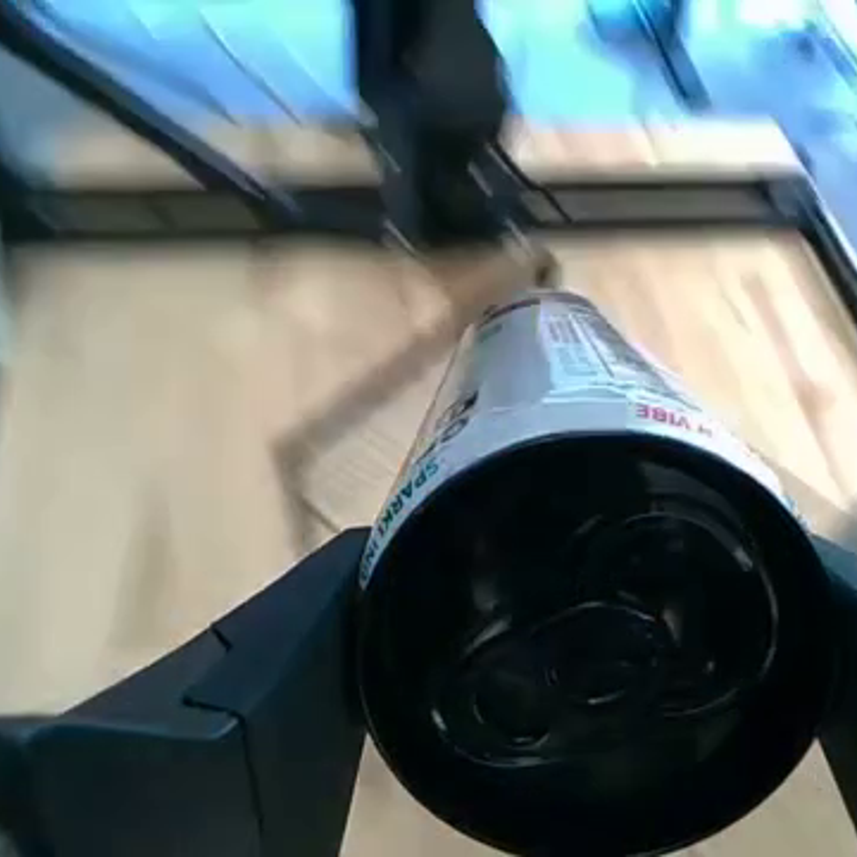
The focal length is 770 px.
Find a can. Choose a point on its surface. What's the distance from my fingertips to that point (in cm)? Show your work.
Where the fingertips would meet: pixel (602, 558), depth: about 10.9 cm
Can: pixel (593, 582), depth: about 8.5 cm
Forward = object depth - fingertip depth = 8.5 - 10.9 = -2.4 cm
Right of the fingertips: about -0.3 cm
Down from the fingertips: about -0.2 cm
Total distance = sqrt(forward^2 + right^2 + down^2) = sqrt((-2.4)^2 + (-0.3)^2 + (-0.2)^2) = 2.4 cm
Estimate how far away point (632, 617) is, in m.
0.08
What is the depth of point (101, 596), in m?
0.49
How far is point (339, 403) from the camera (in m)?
0.60
